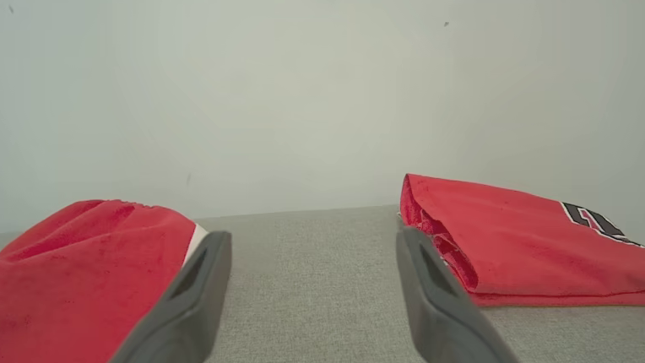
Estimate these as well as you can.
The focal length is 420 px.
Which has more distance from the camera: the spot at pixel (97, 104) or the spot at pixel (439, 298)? the spot at pixel (97, 104)
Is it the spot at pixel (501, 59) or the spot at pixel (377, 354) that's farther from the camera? the spot at pixel (501, 59)
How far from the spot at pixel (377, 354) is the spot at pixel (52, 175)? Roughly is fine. 23 inches
